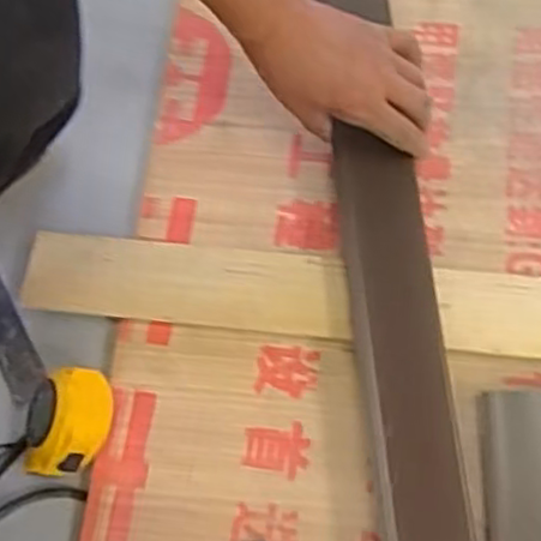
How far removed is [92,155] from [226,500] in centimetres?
28.4

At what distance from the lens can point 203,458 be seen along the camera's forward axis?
58.3 centimetres

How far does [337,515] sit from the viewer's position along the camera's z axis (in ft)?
1.84

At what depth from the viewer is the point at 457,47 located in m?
0.63

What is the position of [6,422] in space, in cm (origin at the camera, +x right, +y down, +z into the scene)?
(-19.1, 10.9, 62.6)

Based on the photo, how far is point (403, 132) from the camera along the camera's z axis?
53.9 centimetres

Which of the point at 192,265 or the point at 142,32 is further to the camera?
the point at 142,32

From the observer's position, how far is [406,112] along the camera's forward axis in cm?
53.2

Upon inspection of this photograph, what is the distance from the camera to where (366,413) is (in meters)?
0.57

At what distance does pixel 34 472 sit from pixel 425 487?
267 mm

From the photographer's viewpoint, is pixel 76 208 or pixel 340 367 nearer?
pixel 340 367

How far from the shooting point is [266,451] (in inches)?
22.77

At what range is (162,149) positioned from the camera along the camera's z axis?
63.8 centimetres

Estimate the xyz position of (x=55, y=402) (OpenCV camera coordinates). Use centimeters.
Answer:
(-14.1, 8.6, 56.2)

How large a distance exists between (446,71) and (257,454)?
33.0cm

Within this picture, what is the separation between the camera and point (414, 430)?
54.9 cm

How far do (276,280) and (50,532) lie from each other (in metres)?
0.23

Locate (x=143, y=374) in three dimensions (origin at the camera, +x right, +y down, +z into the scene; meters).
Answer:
(-0.090, 0.073, 0.600)

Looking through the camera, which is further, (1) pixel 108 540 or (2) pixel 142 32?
(2) pixel 142 32

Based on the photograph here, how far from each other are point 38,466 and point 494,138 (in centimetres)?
40.5

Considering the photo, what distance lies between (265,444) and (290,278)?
0.12 m
